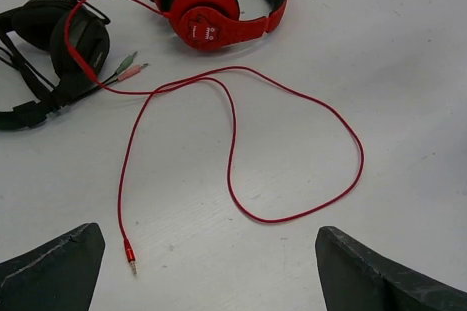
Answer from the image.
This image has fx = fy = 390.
> In the camera view, which side of the headphones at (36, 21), left or right, faces away from the gripper?
left
> Would a sideways shift to the camera's left take the gripper away from or toward the headphones?
toward
